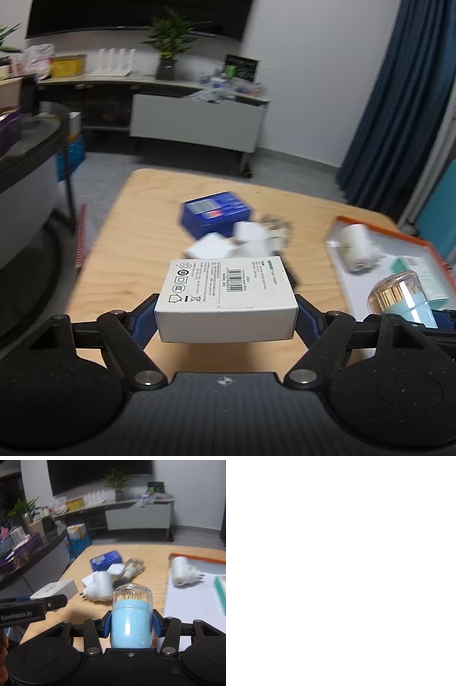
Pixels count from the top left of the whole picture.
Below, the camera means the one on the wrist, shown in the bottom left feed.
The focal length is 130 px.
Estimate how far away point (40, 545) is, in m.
0.48
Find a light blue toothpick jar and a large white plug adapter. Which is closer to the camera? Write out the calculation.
Light blue toothpick jar: pixel (131, 623), depth ≈ 10.4 cm
Large white plug adapter: pixel (99, 588), depth ≈ 25.3 cm
Comparison: 10.4 < 25.3
Closer to the camera: light blue toothpick jar
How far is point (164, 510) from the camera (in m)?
1.00
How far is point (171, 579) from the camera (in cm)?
31.4
